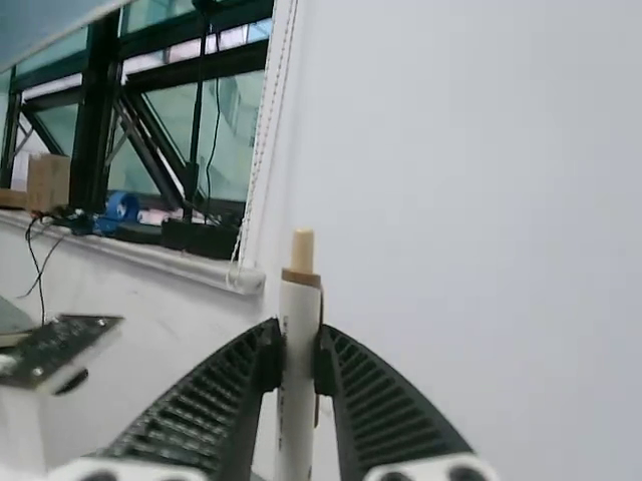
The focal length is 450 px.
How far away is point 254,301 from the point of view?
2.259ft

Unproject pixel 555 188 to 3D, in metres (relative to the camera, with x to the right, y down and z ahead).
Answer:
(0.210, -0.049, 0.424)

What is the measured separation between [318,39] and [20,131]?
4.812 ft

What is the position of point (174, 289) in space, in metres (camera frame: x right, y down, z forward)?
(-0.277, 0.085, 0.807)

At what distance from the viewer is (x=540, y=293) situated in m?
0.434

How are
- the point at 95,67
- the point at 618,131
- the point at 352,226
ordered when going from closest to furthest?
the point at 618,131, the point at 352,226, the point at 95,67

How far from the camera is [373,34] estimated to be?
0.553 meters

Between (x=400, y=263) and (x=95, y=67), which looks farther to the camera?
(x=95, y=67)

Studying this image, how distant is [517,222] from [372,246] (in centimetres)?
17.2

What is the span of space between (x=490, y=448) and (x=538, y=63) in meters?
0.382

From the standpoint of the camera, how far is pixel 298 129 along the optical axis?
63.2 cm

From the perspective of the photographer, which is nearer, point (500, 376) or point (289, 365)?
point (289, 365)

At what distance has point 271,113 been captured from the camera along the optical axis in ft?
2.203

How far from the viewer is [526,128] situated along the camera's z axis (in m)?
0.440

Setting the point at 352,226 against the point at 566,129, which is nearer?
the point at 566,129

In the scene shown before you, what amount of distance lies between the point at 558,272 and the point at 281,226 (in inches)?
14.45

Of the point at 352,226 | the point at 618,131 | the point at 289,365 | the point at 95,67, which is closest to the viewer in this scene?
the point at 289,365

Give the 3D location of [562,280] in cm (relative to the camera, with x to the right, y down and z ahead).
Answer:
(21.5, 3.6, 42.1)

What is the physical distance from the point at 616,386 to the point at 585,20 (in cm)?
32.6

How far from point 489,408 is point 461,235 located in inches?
7.03

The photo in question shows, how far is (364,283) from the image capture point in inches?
22.12

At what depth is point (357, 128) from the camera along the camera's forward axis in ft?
1.867

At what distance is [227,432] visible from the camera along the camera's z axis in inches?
3.37
